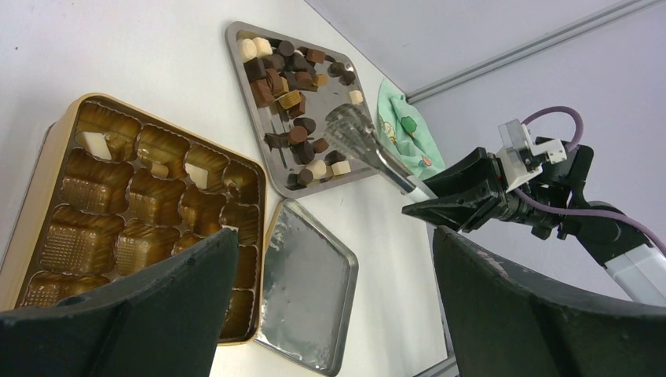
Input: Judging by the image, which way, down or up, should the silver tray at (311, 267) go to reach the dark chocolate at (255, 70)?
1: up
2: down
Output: 1
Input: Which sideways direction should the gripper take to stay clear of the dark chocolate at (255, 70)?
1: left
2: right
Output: 2
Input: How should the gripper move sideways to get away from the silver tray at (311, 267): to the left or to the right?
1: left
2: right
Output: 2
